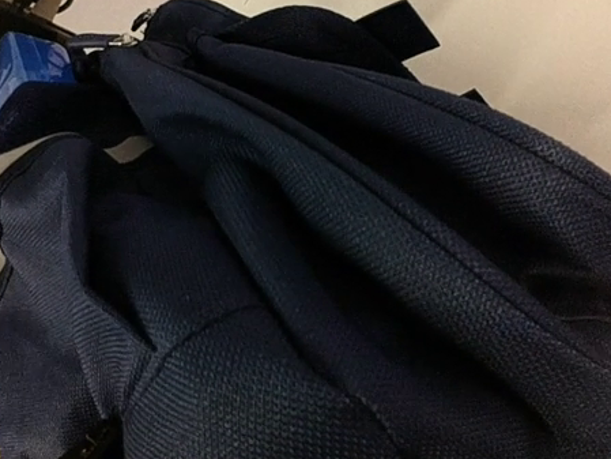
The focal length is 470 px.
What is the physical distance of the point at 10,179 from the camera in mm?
112

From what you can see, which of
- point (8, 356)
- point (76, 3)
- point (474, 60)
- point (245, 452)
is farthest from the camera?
point (76, 3)

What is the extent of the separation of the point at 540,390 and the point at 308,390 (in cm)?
4.0

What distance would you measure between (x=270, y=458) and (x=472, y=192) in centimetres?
6.0

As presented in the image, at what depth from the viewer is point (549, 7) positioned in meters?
0.368

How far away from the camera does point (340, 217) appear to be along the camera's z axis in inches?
3.24

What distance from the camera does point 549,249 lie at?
80mm

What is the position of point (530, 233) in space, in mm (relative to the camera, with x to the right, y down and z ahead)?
(42, 1, 81)

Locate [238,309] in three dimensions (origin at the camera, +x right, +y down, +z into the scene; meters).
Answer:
(-0.011, 0.013, 0.077)

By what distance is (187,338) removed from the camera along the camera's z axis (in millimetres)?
72

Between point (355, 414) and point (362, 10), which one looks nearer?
point (355, 414)

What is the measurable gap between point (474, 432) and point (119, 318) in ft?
0.210

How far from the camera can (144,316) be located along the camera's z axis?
77mm

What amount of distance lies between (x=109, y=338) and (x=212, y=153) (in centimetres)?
4.6

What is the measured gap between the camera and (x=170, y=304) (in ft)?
0.254

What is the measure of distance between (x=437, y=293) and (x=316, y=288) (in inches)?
0.80

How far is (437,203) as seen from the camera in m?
0.093

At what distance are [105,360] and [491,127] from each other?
82 mm

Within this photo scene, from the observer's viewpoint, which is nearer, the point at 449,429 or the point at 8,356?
the point at 449,429

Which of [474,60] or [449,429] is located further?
[474,60]

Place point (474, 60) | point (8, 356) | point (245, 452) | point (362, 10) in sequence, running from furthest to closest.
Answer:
point (362, 10), point (474, 60), point (8, 356), point (245, 452)

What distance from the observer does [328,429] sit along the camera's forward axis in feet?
0.208

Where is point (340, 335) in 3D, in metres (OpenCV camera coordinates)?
(0.006, 0.017, 0.073)
